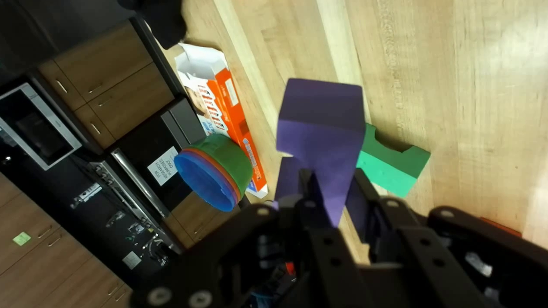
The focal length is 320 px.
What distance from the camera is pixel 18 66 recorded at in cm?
193.6

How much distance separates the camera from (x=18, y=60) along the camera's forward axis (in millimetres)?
1935

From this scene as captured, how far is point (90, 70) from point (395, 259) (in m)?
2.582

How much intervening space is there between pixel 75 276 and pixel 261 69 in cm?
308.5

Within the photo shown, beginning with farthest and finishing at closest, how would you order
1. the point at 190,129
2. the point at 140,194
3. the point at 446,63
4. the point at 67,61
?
the point at 190,129, the point at 140,194, the point at 67,61, the point at 446,63

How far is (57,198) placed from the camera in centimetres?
252.7

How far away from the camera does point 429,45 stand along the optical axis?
238 mm

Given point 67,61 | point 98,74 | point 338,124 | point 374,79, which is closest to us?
point 338,124

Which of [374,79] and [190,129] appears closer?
[374,79]

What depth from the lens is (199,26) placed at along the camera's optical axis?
39.9 cm

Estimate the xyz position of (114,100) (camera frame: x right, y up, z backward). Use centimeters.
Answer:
(-119.0, 40.2, -239.4)

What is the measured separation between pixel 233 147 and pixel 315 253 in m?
0.404

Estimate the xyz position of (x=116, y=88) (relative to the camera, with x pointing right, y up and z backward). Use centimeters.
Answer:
(-117.5, 49.0, -238.4)

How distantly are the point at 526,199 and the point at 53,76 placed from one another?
2.506 meters

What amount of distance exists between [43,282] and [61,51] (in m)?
1.790

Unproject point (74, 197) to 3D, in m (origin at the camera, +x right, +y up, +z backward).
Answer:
(-1.632, -0.358, -2.624)

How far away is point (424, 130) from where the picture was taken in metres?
0.290

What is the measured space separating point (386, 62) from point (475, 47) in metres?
0.066

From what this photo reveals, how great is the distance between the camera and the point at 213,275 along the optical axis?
3.44 inches

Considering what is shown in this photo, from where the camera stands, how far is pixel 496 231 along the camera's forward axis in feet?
0.359

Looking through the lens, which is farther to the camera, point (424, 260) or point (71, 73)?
point (71, 73)

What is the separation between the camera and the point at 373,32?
258 millimetres

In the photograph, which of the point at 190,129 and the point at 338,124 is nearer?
the point at 338,124
